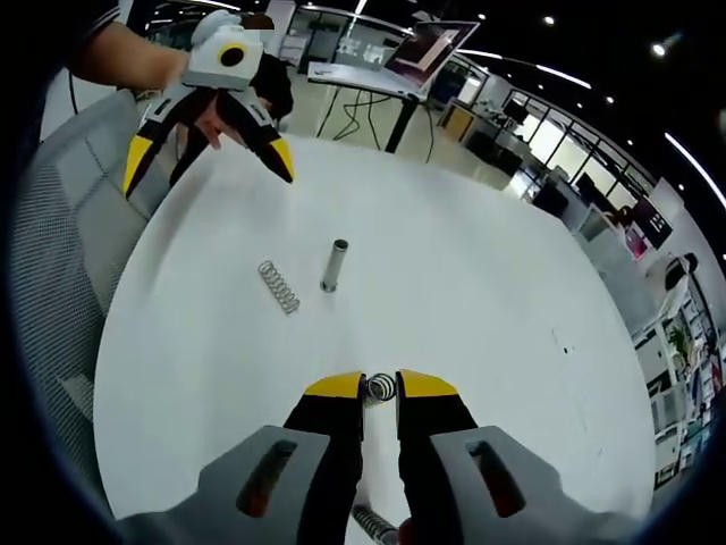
<question>Work out how far the spot at pixel (423,210) is from the camera's viewpoint.
A. 163mm
B. 377mm
C. 574mm
D. 248mm</question>
<answer>B. 377mm</answer>
<question>Which would the camera see as farther away: the spot at pixel (570,190) or the spot at pixel (278,150)?
A. the spot at pixel (570,190)
B. the spot at pixel (278,150)</question>
<answer>A. the spot at pixel (570,190)</answer>
<question>Depth estimate for the spot at pixel (478,345), please.
A. 233mm
B. 109mm</question>
<answer>A. 233mm</answer>
<question>Could you estimate how far the spot at pixel (224,407) is from the camera?
A. 125mm
B. 75mm</question>
<answer>A. 125mm</answer>
<question>What is the true 3D distance from the spot at pixel (423,210) to the spot at pixel (512,340)?
A. 239mm
B. 35mm
C. 66mm
D. 125mm</question>
<answer>A. 239mm</answer>
